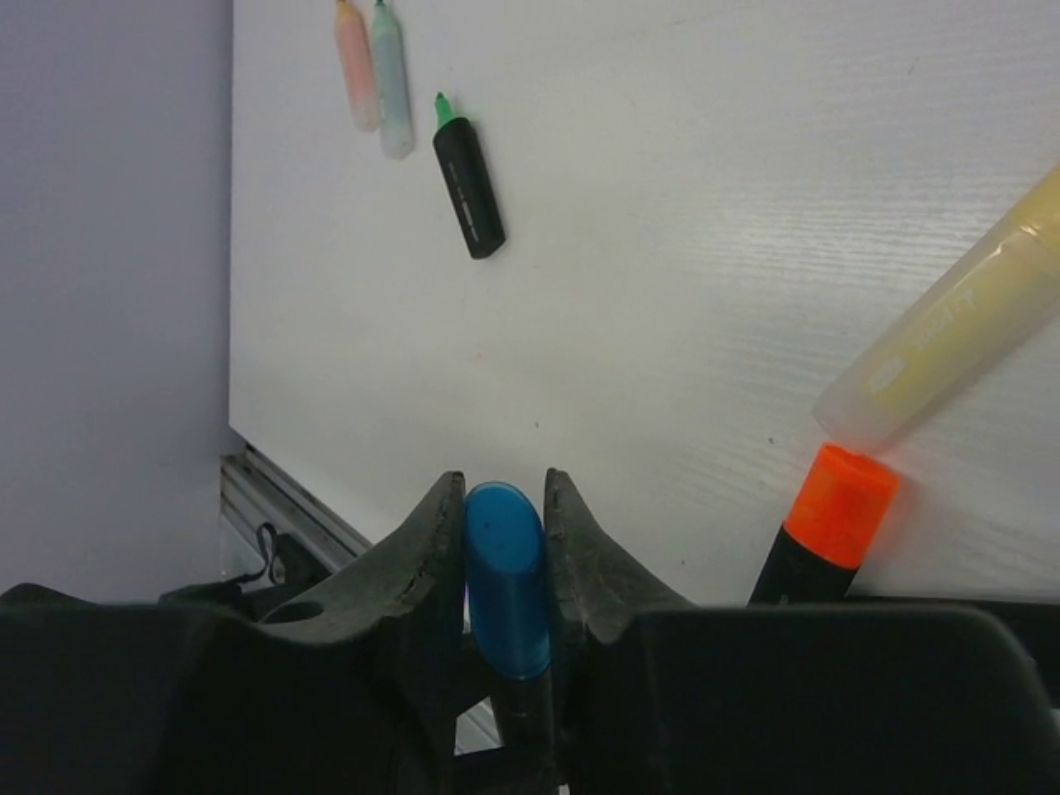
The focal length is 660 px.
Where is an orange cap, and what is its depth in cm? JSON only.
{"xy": [845, 497], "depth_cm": 20.2}
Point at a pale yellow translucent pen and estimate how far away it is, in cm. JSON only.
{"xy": [999, 290], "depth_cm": 16.8}
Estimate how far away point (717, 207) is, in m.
0.245
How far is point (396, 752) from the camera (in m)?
0.071
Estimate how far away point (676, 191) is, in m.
0.259
